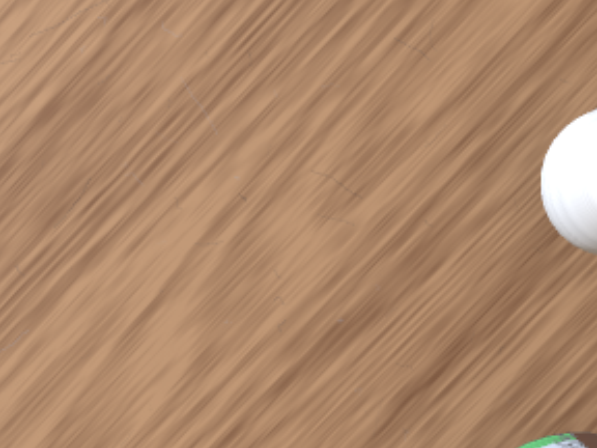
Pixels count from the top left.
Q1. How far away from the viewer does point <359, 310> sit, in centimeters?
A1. 28.0

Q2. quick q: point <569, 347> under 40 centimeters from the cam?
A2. Yes

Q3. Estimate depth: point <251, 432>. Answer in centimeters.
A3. 28.2

